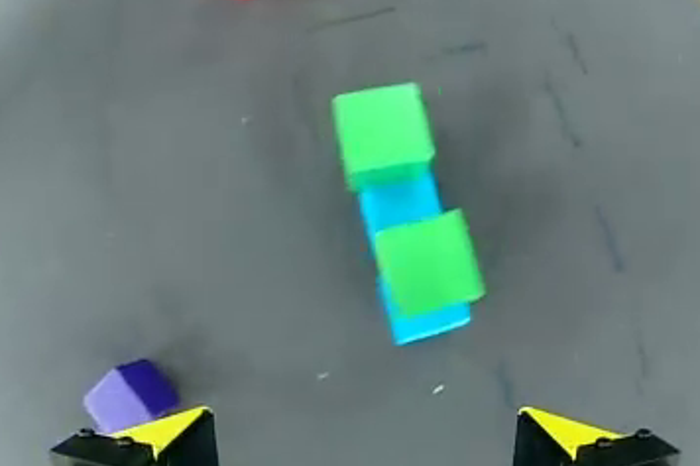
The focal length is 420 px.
<question>If the green cube @ (427,258) and the purple cube @ (134,396) swapped places, which one would move rightward in the picture, the green cube @ (427,258) or the purple cube @ (134,396)?</question>
<answer>the purple cube</answer>
<question>If this photo were mirrored horizontally, would the purple cube @ (134,396) appear to the right or left of the green cube @ (427,258)?</question>
<answer>right</answer>
